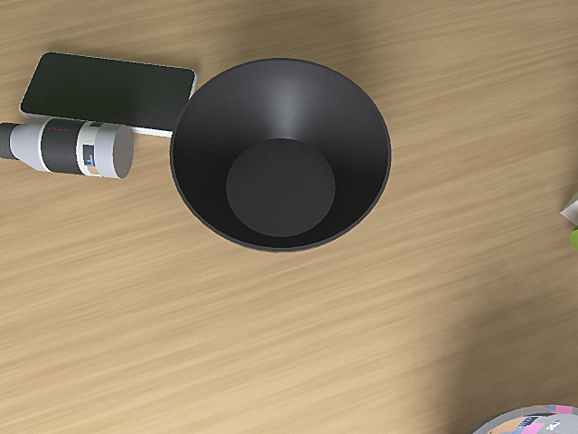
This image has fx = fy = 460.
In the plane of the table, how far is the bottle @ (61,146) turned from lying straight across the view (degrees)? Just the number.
6
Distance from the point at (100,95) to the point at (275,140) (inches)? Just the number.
6.5
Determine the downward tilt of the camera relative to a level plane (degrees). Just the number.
68
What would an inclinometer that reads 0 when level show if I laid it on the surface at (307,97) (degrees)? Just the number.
64
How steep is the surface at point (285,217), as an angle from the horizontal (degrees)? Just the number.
0
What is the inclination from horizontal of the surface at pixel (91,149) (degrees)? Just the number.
30
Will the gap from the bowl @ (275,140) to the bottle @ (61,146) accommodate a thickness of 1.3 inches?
yes
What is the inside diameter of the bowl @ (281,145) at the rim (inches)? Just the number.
6.1
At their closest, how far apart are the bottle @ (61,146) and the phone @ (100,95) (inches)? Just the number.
0.5
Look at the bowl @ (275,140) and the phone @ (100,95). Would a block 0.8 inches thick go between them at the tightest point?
yes
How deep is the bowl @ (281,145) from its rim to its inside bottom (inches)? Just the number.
2.5
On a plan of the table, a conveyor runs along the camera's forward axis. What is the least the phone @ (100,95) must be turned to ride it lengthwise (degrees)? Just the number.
85
